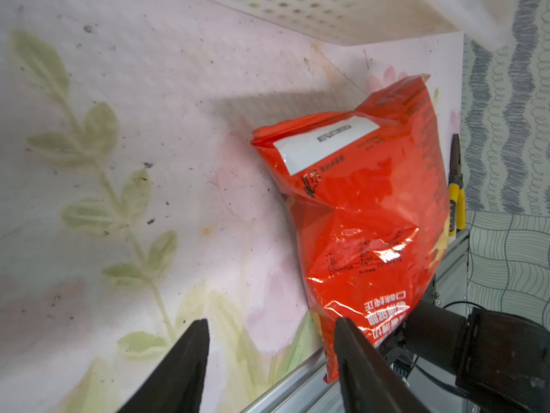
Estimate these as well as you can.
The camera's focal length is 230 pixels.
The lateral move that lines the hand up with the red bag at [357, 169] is 5 centimeters to the right.
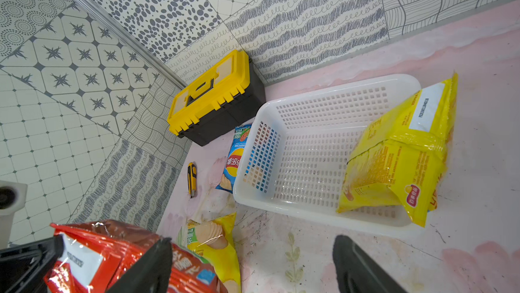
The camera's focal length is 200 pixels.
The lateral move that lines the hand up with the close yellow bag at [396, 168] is 17 centimeters to the right.
